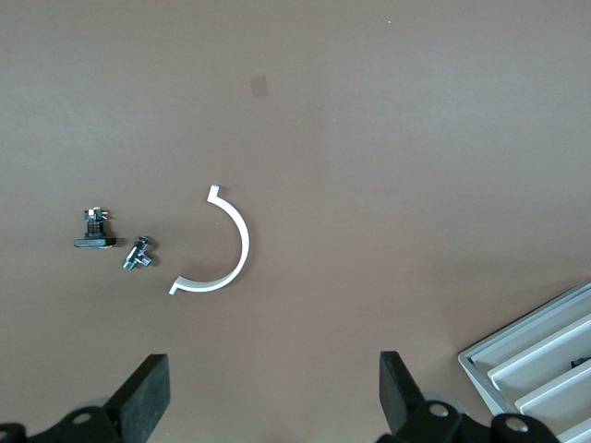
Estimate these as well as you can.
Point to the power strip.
This photo doesn't show any power strip.
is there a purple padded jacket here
No.
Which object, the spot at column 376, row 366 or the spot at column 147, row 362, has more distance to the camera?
Farther: the spot at column 376, row 366
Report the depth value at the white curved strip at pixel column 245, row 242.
That's 580 mm.
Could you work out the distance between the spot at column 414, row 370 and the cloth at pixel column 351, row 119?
I'd need a view that shows the cloth, and this one doesn't.
